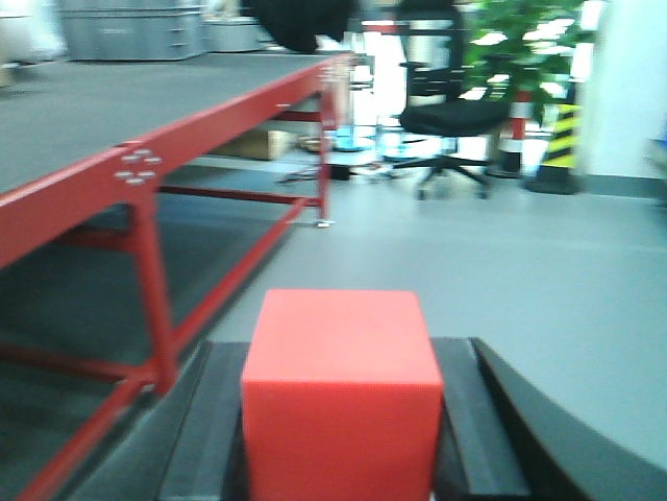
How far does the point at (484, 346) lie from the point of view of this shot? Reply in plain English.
Looks like 10.9 centimetres.

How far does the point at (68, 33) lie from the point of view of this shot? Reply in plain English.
Looks like 239.8 centimetres.

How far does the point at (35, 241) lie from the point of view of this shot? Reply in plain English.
Looks like 86.8 centimetres.

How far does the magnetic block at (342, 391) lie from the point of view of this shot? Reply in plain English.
Looks like 8.4 centimetres.

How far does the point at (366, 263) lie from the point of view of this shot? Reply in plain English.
Looks like 224.6 centimetres.

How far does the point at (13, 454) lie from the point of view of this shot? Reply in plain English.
Looks like 130.9 centimetres.

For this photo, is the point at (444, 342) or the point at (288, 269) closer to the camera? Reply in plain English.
the point at (444, 342)

